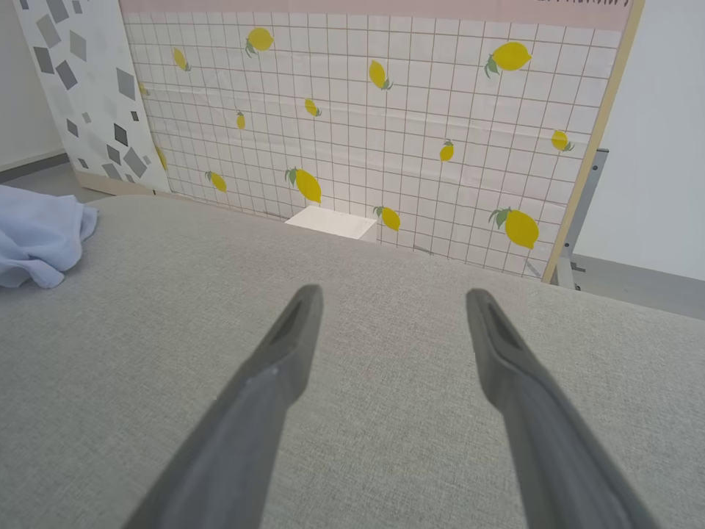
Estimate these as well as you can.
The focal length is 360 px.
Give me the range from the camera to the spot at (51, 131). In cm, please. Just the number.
177.9
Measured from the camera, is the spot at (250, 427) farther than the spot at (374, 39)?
nope
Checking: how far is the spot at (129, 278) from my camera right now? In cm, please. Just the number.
38.4
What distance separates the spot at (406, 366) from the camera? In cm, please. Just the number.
28.0
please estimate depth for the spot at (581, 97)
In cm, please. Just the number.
66.4
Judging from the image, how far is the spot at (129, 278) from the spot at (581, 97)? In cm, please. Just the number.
80.3
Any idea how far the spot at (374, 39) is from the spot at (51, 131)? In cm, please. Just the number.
178.7
